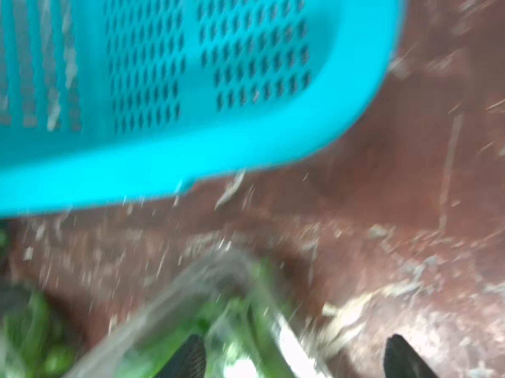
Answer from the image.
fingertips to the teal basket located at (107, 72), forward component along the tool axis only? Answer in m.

0.183 metres forward.

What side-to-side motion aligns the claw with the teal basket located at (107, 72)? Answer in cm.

Something like 15.4 centimetres left.

